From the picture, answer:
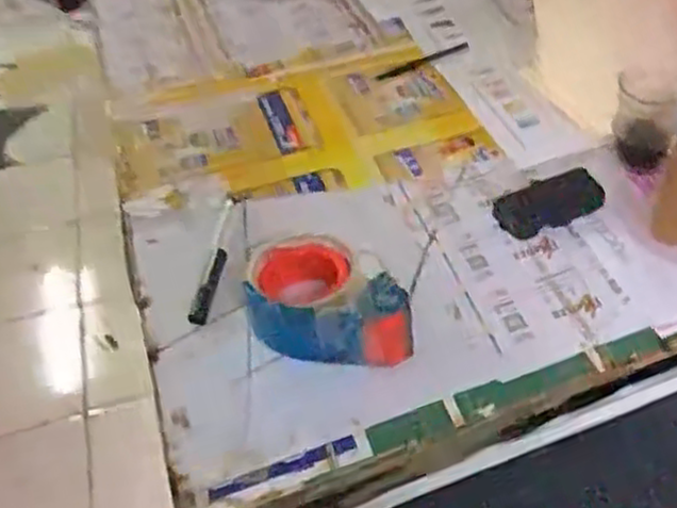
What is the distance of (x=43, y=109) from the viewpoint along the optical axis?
2473mm

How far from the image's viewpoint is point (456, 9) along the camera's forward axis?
1261mm

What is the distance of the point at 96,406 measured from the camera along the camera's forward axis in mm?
1781

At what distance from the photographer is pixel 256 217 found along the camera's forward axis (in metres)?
0.773

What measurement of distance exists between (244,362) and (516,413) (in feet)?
0.710

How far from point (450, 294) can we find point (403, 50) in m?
0.428

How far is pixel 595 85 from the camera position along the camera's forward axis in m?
1.021

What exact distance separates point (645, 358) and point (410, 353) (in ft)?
0.626

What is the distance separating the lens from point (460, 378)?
1.935 feet

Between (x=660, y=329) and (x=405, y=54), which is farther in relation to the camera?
(x=405, y=54)

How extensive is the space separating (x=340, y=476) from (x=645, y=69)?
19.52 inches

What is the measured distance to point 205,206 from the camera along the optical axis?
0.751 meters

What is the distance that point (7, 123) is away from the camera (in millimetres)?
2556

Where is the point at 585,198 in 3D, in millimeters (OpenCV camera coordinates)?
(247, -55, 720)

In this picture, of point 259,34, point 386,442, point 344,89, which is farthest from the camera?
point 259,34

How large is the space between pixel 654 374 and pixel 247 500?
34.1 cm

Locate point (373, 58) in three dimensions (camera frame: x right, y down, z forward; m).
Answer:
(0.046, -0.249, 0.944)

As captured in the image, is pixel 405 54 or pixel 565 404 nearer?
pixel 565 404

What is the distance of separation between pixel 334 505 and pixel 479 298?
0.206 m

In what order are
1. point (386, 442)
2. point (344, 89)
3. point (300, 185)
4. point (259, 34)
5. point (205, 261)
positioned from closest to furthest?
point (386, 442) < point (205, 261) < point (300, 185) < point (344, 89) < point (259, 34)

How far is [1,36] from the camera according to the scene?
262.7 centimetres

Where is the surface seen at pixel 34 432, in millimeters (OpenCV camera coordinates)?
(-624, 370, 1738)

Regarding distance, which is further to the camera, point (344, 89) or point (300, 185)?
point (344, 89)
